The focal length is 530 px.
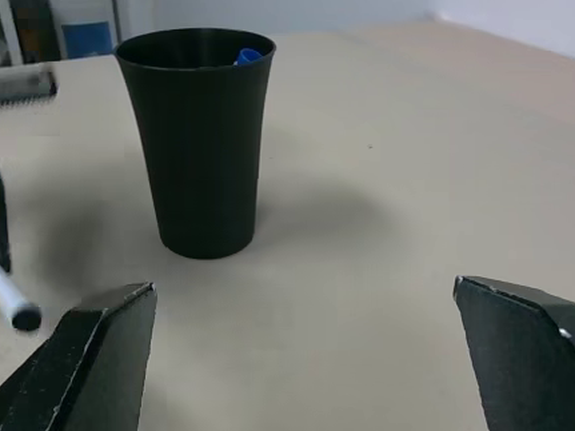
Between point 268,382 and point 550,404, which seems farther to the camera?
point 268,382

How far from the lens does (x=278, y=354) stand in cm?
23.0

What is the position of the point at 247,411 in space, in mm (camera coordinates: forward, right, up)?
(202, -16, -77)

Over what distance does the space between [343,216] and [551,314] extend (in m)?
0.257

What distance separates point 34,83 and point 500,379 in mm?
258

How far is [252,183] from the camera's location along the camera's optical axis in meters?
0.280

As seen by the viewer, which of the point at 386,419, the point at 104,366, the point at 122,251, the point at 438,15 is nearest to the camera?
the point at 104,366

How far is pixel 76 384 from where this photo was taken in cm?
6.3

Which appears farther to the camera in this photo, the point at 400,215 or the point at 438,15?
the point at 438,15

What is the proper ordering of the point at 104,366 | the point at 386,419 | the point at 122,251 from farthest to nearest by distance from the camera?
1. the point at 122,251
2. the point at 386,419
3. the point at 104,366

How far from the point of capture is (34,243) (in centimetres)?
29.5

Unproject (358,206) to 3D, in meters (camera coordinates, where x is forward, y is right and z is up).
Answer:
(0.343, 0.045, 0.006)

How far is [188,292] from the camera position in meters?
0.265

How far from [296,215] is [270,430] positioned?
15.8cm

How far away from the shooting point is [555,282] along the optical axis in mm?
286

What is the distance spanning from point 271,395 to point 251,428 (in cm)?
1.8

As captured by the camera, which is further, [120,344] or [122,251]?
[122,251]

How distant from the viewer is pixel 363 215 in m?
0.334

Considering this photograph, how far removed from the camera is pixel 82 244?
0.296 m

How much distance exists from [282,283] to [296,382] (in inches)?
2.66

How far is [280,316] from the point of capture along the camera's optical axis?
0.827ft

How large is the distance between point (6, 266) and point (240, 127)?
124mm

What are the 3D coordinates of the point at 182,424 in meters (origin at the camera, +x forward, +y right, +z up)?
(0.195, -0.040, -0.080)
